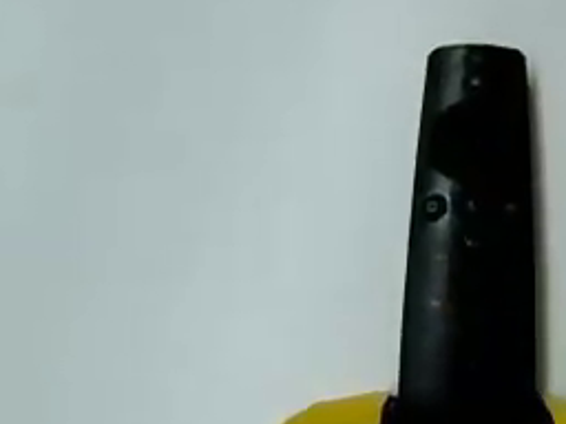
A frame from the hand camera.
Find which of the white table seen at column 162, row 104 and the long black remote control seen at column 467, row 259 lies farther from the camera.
the white table
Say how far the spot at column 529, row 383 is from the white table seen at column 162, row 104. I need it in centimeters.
About 19.4 cm, straight-line.
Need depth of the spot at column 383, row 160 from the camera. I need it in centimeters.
Somewhere near 16.6 cm.
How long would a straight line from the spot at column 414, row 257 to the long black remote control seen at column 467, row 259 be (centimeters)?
I get 1.5 cm.
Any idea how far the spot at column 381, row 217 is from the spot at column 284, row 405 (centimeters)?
About 7.2 cm apart.
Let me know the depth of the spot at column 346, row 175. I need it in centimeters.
I'd say 16.9 cm.
